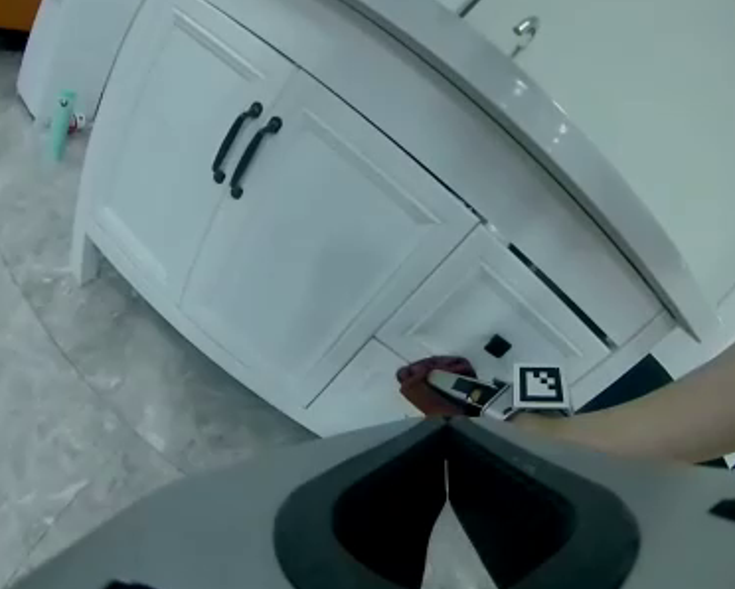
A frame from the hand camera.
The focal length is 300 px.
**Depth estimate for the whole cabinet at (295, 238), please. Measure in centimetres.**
38.8cm.

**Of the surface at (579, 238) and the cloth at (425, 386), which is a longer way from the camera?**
The cloth at (425, 386).

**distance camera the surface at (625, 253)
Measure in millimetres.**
274mm.

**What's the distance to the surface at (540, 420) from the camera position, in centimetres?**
27.8cm.

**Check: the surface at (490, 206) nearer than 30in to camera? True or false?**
True.

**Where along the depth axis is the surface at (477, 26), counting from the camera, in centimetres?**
65.5cm.

